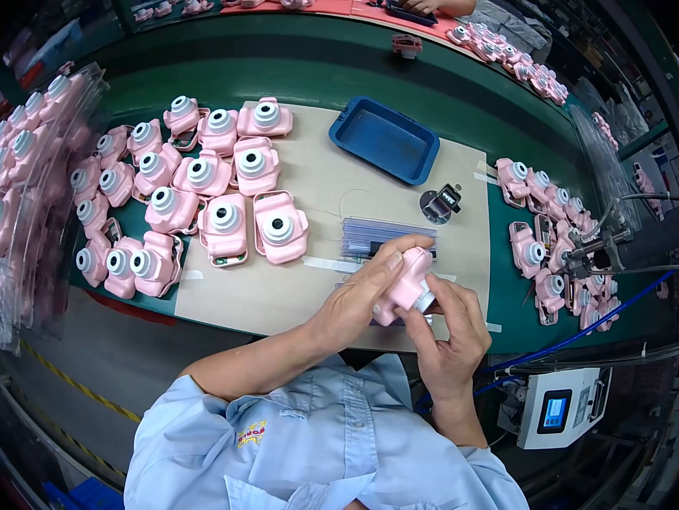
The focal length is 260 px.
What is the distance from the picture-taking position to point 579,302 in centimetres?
35.9

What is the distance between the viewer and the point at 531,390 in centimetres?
43.8

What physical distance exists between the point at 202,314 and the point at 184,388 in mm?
103

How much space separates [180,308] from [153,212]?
0.133 meters

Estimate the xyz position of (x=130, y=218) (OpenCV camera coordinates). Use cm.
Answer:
(-31.4, -5.9, 29.7)

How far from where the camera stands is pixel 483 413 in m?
0.579

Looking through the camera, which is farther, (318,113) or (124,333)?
(124,333)

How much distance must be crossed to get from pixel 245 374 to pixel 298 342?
7.9cm

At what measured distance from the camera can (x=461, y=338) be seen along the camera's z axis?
194 mm

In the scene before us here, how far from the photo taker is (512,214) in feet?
1.297

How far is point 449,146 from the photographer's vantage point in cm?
40.4

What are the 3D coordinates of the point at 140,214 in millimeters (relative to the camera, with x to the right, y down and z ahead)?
(-289, -62, 295)

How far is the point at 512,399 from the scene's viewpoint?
1.823ft

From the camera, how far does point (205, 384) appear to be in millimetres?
241

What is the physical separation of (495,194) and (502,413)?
630 mm

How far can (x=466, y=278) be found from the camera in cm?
35.5

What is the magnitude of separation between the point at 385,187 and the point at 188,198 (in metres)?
0.273

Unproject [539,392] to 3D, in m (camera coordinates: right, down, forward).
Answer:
(0.475, 0.319, 0.415)

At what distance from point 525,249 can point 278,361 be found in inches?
15.88
